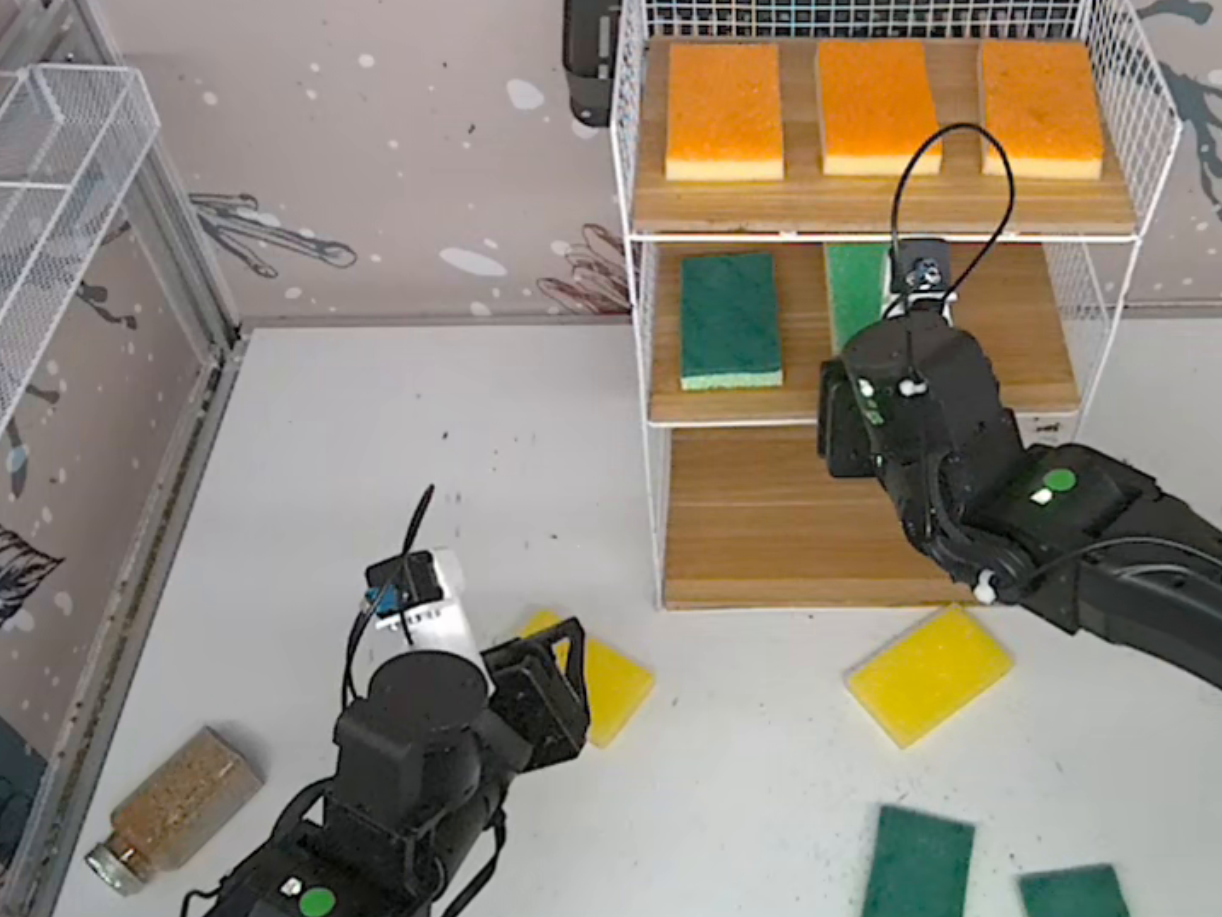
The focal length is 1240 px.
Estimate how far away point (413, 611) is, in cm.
68.3
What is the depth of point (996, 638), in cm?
100.3
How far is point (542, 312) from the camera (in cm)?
128.0
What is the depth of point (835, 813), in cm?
90.9
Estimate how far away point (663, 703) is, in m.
0.963
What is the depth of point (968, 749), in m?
0.948
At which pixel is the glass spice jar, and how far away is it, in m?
(196, 791), 0.878 m
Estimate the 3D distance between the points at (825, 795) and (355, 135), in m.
0.702
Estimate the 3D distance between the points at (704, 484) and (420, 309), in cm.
39.1
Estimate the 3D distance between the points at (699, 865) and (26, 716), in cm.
54.2
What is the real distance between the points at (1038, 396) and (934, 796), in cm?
31.2
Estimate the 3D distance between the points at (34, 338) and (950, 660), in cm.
68.8
